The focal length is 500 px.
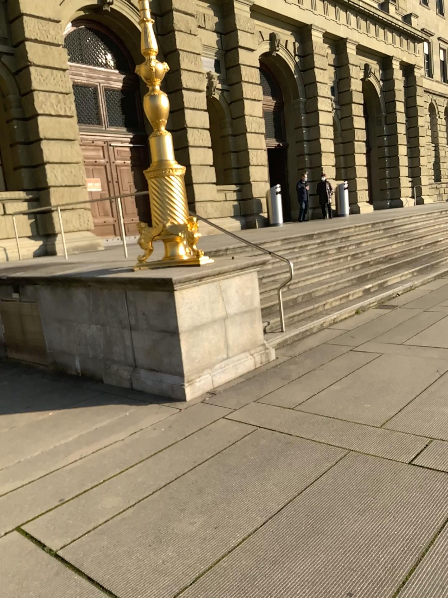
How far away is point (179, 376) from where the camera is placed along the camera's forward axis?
15.2ft

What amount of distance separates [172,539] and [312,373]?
8.44 feet

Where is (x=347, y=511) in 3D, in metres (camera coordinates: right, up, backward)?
(0.63, -1.11, -2.53)

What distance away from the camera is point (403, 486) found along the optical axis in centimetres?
270

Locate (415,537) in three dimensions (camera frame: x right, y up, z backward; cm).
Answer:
(87, -111, -227)

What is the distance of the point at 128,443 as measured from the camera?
3.65m

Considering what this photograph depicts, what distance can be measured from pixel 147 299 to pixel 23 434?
1.58 metres

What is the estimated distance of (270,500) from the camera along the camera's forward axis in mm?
2715

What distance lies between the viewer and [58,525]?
2.69 metres

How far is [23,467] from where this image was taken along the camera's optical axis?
3.41m

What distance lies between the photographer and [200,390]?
479 centimetres

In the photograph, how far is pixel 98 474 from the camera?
10.6ft

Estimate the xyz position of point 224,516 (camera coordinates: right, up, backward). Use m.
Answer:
(0.01, -1.17, -2.61)

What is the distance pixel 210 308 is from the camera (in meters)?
4.91

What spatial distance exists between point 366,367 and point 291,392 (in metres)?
0.85

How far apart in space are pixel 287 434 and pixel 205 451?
588 millimetres

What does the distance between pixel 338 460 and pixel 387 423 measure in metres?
0.63
